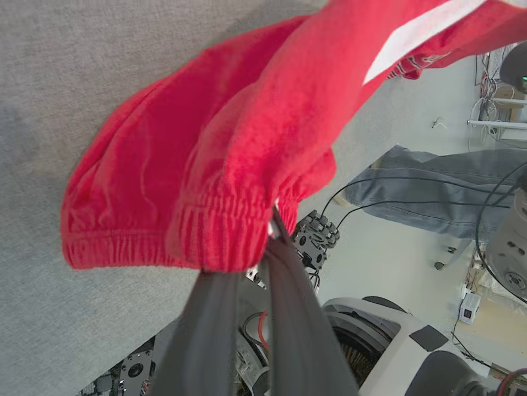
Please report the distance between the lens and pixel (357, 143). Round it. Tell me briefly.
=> Maybe 37 centimetres.
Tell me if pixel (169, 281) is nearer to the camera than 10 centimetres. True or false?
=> false
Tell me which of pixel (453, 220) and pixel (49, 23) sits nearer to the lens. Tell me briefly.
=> The closer one is pixel (49, 23).
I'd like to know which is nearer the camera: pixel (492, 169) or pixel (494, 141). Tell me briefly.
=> Pixel (492, 169) is closer to the camera.
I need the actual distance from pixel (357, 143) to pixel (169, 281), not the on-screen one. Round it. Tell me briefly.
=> ~29 centimetres
